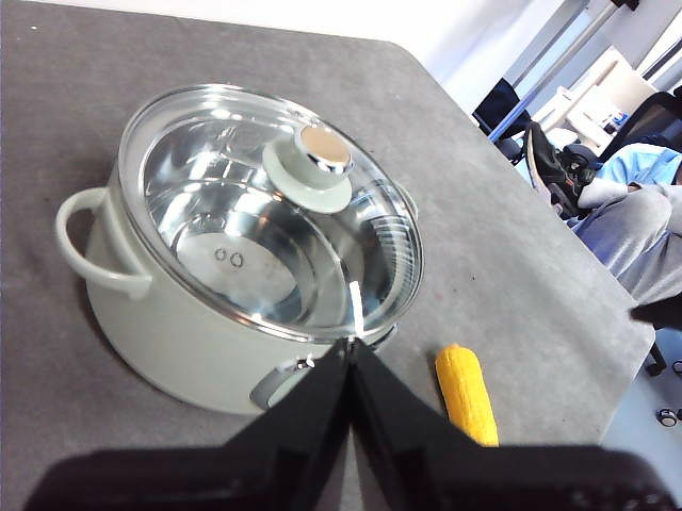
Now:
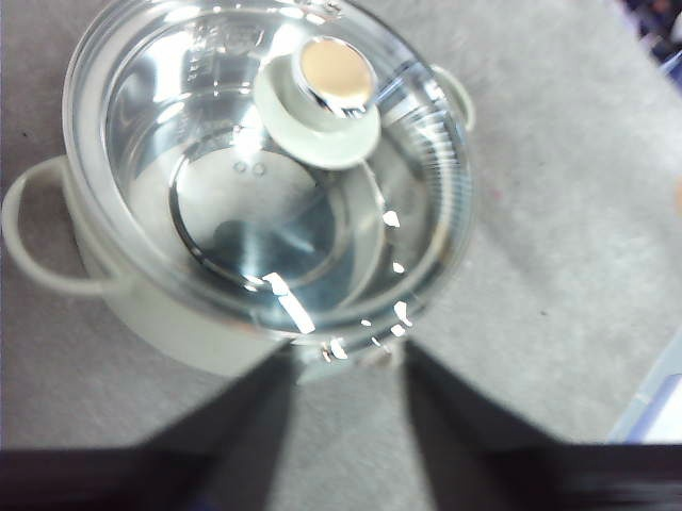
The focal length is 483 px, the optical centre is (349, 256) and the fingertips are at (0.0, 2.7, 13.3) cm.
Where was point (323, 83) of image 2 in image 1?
[316, 151]
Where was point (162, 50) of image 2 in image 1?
[192, 137]
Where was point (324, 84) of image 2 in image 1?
[316, 151]
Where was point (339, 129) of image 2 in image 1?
[324, 185]
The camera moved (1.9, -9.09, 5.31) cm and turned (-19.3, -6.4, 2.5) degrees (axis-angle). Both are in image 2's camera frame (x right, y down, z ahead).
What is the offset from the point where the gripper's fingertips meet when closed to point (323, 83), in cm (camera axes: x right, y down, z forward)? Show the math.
In image 1: (316, 151)
Lens distortion: small
Without the rotation = (316, 151) rotated by (19.3, 6.4, -2.5) degrees = (361, -40)
Shift in y = -40 - 83 = -123 px
Pixels from centre = -40 - 256 = -296 px
Depth = (focal length · move down - pixels from centre · move ahead) / shift = (483 · (-9.09) - (-296) · 5.31) / (-123) = (-4390.47 - (-1571.76)) / (-123) = -2818.71 / (-123) = 22.9 cm
Right of the camera = (x - centre x) · depth / focal length = (323 - 349) · 22.9 / 483 = -1.2 cm
Down from the camera = (y - centre y) · depth / focal length = (83 - 256) · 22.9 / 483 = -8.2 cm
From the fingertips = (right, down, depth) - fingertips = (-1.2, -8.2, 22.9) - (0.0, 2.7, 13.3) = (-1.2, -10.9, 9.6) cm
Is that point where the fingertips would close? no
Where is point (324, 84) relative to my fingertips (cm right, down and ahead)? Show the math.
In image 1: (316, 151)
Lens distortion: small
Without the rotation = (316, 151) rotated by (19.3, 6.4, -2.5) degrees = (361, -40)
Shift in y = -40 - 84 = -124 px
Pixels from centre = -40 - 256 = -296 px
Depth = (focal length · move down - pixels from centre · move ahead) / shift = (483 · (-9.09) - (-296) · 5.31) / (-124) = (-4390.47 - (-1571.76)) / (-124) = -2818.71 / (-124) = 22.7 cm
Right of the camera = (x - centre x) · depth / focal length = (324 - 349) · 22.7 / 483 = -1.2 cm
Down from the camera = (y - centre y) · depth / focal length = (84 - 256) · 22.7 / 483 = -8.1 cm
From the fingertips = (right, down, depth) - fingertips = (-1.2, -8.1, 22.7) - (0.0, 2.7, 13.3) = (-1.2, -10.8, 9.4) cm
Is that point where the fingertips would close? no
